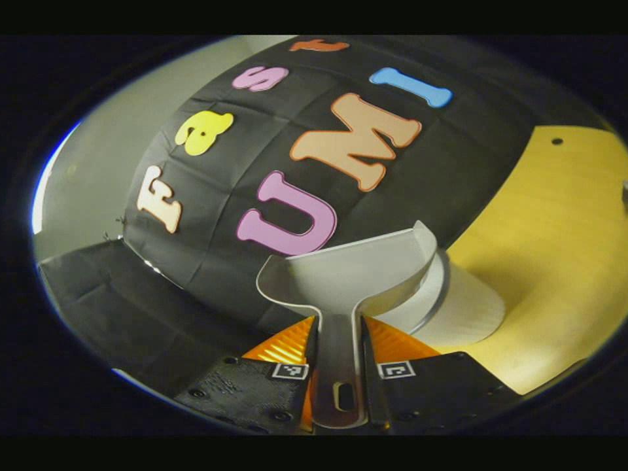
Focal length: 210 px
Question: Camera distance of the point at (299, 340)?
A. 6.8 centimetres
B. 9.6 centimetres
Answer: B.

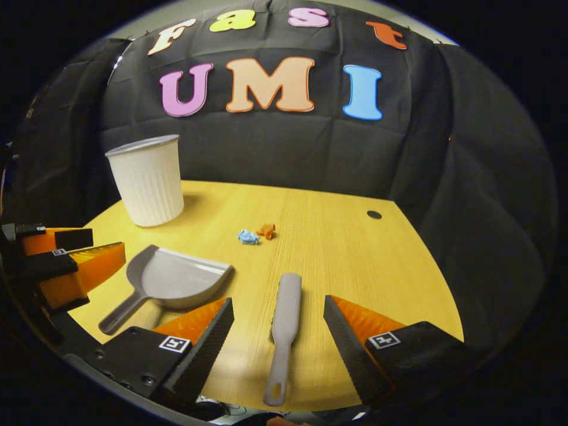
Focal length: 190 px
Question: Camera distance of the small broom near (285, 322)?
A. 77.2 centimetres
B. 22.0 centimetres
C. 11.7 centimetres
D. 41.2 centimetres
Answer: B.

